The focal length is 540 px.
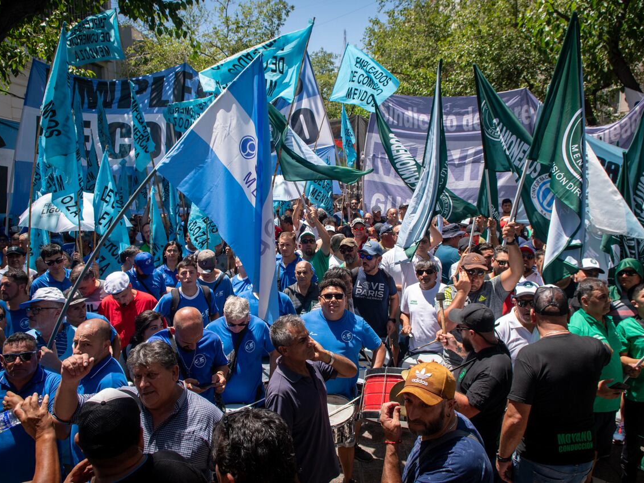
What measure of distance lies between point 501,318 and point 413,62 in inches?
838

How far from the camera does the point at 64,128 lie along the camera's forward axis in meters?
5.63

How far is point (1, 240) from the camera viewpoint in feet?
31.2

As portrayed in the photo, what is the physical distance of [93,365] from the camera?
3.43m

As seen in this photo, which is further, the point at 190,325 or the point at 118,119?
the point at 118,119

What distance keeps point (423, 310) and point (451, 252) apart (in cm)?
207

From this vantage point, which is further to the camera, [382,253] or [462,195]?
[462,195]

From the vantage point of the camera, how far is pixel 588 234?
6.00 meters

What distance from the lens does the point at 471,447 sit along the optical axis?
2.41m

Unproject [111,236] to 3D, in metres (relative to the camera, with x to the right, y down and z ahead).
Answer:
(-2.85, -0.07, 7.38)

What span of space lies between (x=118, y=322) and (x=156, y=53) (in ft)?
89.5

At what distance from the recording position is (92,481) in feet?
7.29

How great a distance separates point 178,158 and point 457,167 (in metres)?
9.27

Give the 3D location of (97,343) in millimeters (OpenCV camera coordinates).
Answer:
(-1403, 639, 3392)

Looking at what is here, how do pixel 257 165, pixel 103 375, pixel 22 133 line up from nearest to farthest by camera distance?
pixel 103 375
pixel 257 165
pixel 22 133

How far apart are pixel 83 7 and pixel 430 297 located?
31.6ft

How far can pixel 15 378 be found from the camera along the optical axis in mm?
3254

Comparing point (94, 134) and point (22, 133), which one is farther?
point (94, 134)

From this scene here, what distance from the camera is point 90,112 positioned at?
1129cm

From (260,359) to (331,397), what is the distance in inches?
25.5

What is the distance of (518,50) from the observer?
17.4 meters

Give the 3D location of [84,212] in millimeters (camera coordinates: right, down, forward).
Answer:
(-3543, -436, 8111)

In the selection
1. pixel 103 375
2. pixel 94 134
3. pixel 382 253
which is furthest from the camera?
pixel 94 134
